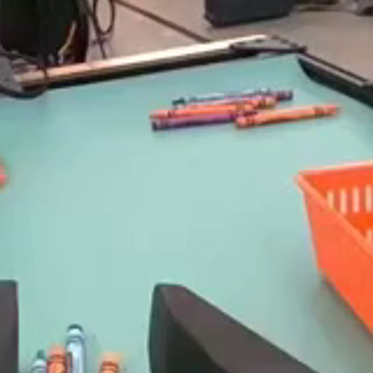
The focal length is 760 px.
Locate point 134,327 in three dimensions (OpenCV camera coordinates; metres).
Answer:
(-0.029, 0.075, 0.409)

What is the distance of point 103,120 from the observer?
71.6cm

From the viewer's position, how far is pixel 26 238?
0.505 m

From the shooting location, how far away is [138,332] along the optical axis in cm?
40.5

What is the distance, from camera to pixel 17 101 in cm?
78.0

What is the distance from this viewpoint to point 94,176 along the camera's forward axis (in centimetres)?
59.7

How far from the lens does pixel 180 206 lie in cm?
54.4

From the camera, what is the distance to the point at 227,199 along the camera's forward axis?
21.61 inches

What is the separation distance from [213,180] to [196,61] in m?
0.305

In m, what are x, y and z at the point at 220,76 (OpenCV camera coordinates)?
(0.031, -0.113, 0.803)

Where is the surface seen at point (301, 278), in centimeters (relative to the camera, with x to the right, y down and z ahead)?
(6.2, 5.2, 45.4)

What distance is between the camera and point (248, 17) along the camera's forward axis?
14.760 ft

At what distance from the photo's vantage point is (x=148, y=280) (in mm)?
452

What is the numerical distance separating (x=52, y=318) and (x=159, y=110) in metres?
0.317
